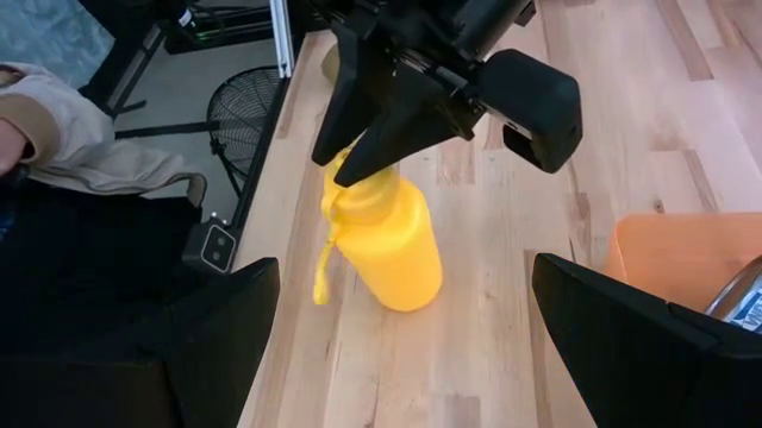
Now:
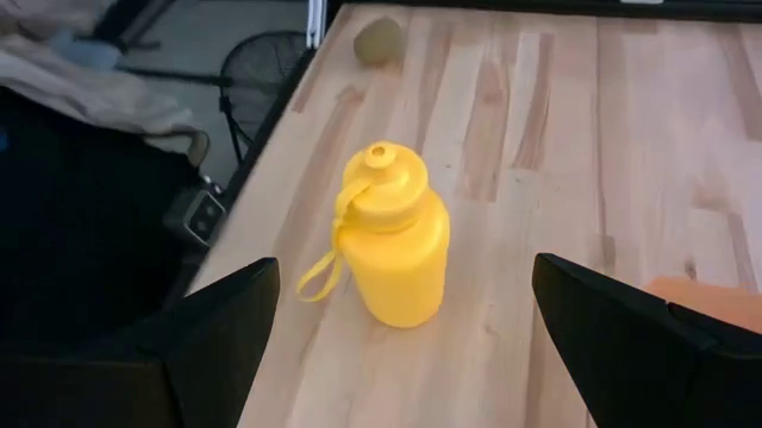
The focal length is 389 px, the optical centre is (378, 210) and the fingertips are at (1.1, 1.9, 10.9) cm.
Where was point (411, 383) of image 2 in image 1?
[427, 357]
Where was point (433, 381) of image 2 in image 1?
[447, 351]
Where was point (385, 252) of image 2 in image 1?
[373, 240]
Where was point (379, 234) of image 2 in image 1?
[364, 226]
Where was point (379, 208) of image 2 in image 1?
[357, 203]
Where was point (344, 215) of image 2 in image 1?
[331, 216]
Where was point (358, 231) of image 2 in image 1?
[347, 227]
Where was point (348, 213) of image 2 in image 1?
[334, 214]
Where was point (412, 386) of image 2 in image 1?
[429, 360]
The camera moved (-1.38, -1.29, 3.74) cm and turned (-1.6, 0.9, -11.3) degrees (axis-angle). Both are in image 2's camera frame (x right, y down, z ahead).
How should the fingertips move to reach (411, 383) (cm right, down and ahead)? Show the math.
In image 1: (427, 357)
Lens distortion: small
Without the rotation = (427, 357) rotated by (1.6, -0.9, 11.3) degrees = (392, 351)
Parallax in y = 351 - 383 = -32 px
Pixels from centre = 351 - 210 = 141 px
Depth = (focal length · move down - pixels from centre · move ahead) / parallax = (389 · (-1.29) - 141 · 3.74) / (-32) = (-501.81 - 527.34) / (-32) = -1029.15 / (-32) = 32.2 cm
Right of the camera ≈ 2.7 cm
Down from the camera ≈ 14.5 cm
From the fingertips = (right, down, depth) - fingertips = (2.7, 14.5, 32.2) - (1.1, 1.9, 10.9) = (1.6, 12.6, 21.3) cm
Between the fingers? no
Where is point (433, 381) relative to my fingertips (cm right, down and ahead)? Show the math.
In image 1: (447, 351)
Lens distortion: small
Without the rotation = (447, 351) rotated by (1.6, -0.9, 11.3) degrees = (413, 349)
Parallax in y = 349 - 381 = -32 px
Pixels from centre = 349 - 210 = 139 px
Depth = (focal length · move down - pixels from centre · move ahead) / parallax = (389 · (-1.29) - 139 · 3.74) / (-32) = (-501.81 - 519.86) / (-32) = -1021.67 / (-32) = 31.9 cm
Right of the camera = (x - centre x) · depth / focal length = (433 - 378) · 31.9 / 389 = 4.5 cm
Down from the camera = (y - centre y) · depth / focal length = (381 - 210) · 31.9 / 389 = 14.0 cm
From the fingertips = (right, down, depth) - fingertips = (4.5, 14.0, 31.9) - (1.1, 1.9, 10.9) = (3.4, 12.1, 21.0) cm
Between the fingers? no
